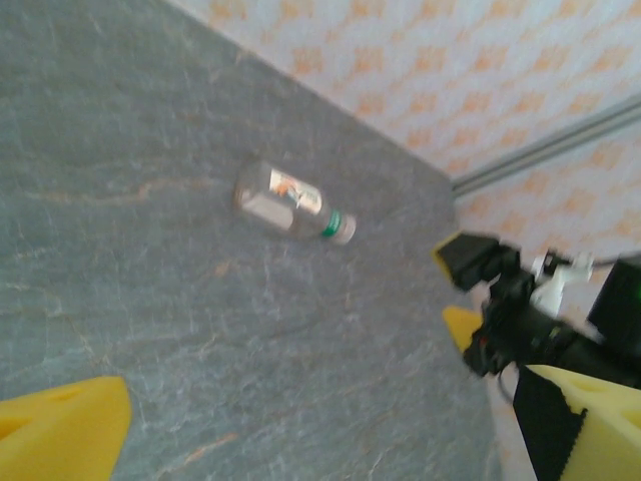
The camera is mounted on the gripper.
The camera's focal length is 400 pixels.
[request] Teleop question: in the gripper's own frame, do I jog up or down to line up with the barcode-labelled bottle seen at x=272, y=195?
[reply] Down
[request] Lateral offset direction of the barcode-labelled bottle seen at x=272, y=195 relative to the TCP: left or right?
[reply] Left
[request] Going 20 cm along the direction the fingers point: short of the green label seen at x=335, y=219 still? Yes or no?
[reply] Yes
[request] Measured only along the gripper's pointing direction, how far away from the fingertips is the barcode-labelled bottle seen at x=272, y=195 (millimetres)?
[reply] 345 mm
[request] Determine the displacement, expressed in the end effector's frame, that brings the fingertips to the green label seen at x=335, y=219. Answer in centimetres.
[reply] Right by 1.8 cm; down by 12.5 cm; forward by 40.1 cm
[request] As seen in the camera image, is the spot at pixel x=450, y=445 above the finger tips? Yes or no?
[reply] No
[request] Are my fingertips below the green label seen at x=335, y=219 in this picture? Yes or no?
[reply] Yes
